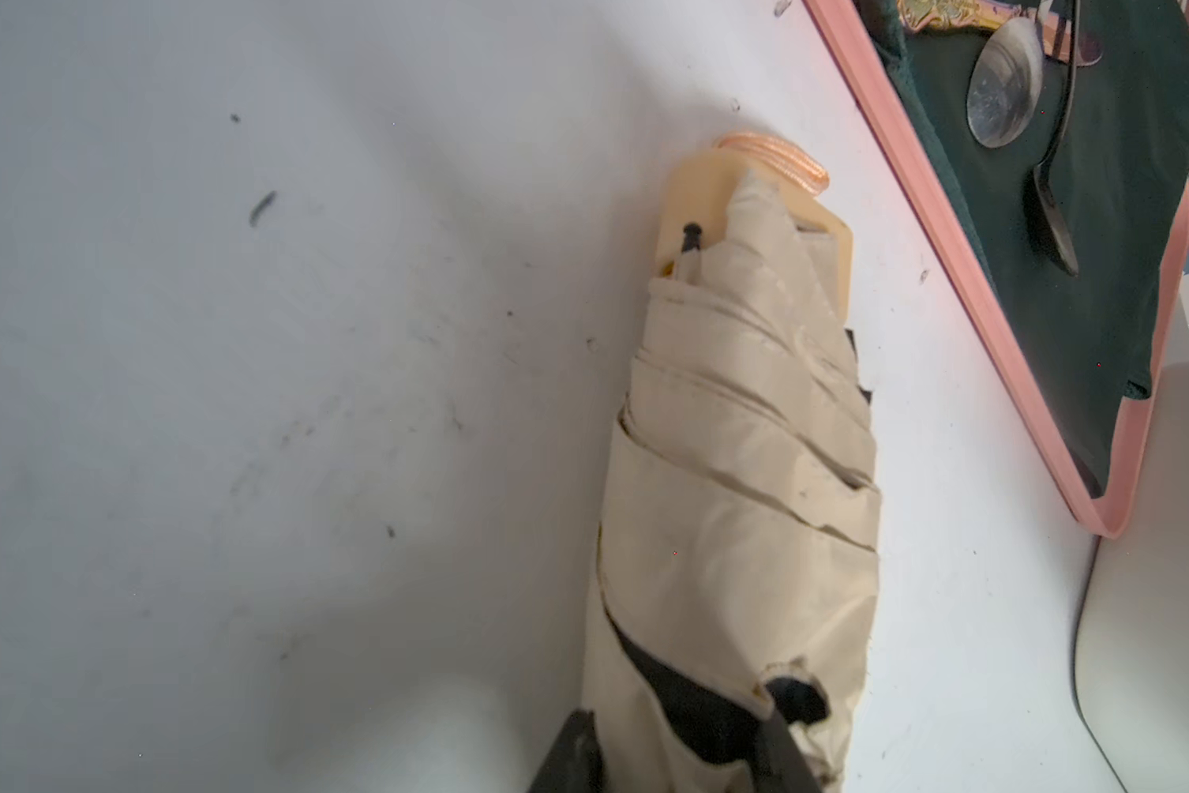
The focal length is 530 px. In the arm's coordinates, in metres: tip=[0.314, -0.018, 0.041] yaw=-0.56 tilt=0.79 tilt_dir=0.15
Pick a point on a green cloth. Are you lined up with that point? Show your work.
Green cloth: at (1092, 294)
Where the gripper would land, going straight down: (593, 670)
Error right in the image ≈ 0.278 m
Error up in the image ≈ 0.116 m
Image right, in the arm's axes = (cos(yaw), sin(yaw)) = (cos(-0.56), sin(-0.56)) = (0.847, -0.531)
Image up, in the arm's axes = (-sin(yaw), cos(yaw)) = (0.531, 0.847)
Move = error right * image right + error up * image up = 0.278 * (0.847, -0.531) + 0.116 * (0.531, 0.847) = (0.297, -0.049) m
New position = tip + move = (0.314, -0.018) + (0.297, -0.049) = (0.611, -0.067) m
Distance to move = sqrt(0.297^2 + (-0.049)^2) = 0.301 m
Lined up (within 0.02 m)? 0.301 >= 0.02, so no
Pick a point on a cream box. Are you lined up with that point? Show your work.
Cream box: at (1172, 620)
Where the gripper would land, going straight down: (593, 670)
Error right in the image ≈ 0.295 m
Error up in the image ≈ -0.037 m (measured parallel to the ground, though from here the point appears above the landing spot)
Image right, in the arm's axes = (cos(yaw), sin(yaw)) = (cos(-0.56), sin(-0.56)) = (0.847, -0.531)
Image up, in the arm's axes = (-sin(yaw), cos(yaw)) = (0.531, 0.847)
Move = error right * image right + error up * image up = 0.295 * (0.847, -0.531) + (-0.037) * (0.531, 0.847) = (0.230, -0.188) m
New position = tip + move = (0.314, -0.018) + (0.230, -0.188) = (0.544, -0.206) m
Distance to move = sqrt(0.230^2 + (-0.188)^2) = 0.297 m
Lined up (within 0.02 m)? 0.297 >= 0.02, so no
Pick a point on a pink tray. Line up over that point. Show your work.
Pink tray: at (950, 235)
Where the gripper would land, going straight down: (593, 670)
Error right in the image ≈ 0.133 m
Error up in the image ≈ 0.114 m
Image right, in the arm's axes = (cos(yaw), sin(yaw)) = (cos(-0.56), sin(-0.56)) = (0.847, -0.531)
Image up, in the arm's axes = (-sin(yaw), cos(yaw)) = (0.531, 0.847)
Move = error right * image right + error up * image up = 0.133 * (0.847, -0.531) + 0.114 * (0.531, 0.847) = (0.173, 0.026) m
New position = tip + move = (0.314, -0.018) + (0.173, 0.026) = (0.487, 0.008) m
Distance to move = sqrt(0.173^2 + 0.026^2) = 0.175 m
Lined up to begin with (within 0.02 m)? 0.175 >= 0.02, so no
